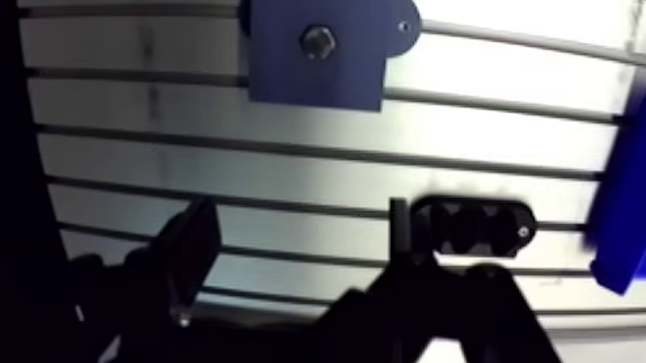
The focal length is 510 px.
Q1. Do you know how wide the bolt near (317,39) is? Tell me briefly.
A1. Probably around 1.8 centimeters.

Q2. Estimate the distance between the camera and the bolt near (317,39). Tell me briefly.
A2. I'd estimate 25.4 centimeters.

